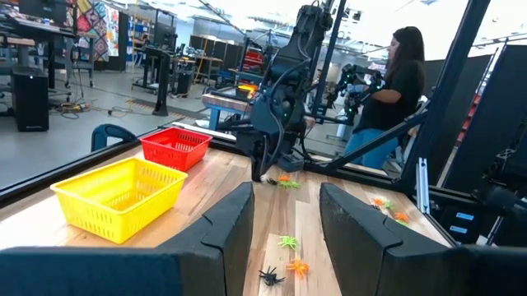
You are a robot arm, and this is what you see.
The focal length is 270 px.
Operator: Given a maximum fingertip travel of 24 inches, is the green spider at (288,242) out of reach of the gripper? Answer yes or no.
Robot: no
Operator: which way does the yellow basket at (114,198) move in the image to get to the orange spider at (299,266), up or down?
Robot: down
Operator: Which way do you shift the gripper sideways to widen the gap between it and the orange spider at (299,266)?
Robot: left
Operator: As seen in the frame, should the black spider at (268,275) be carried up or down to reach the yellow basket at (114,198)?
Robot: up
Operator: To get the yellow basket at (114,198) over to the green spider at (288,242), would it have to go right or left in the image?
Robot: right
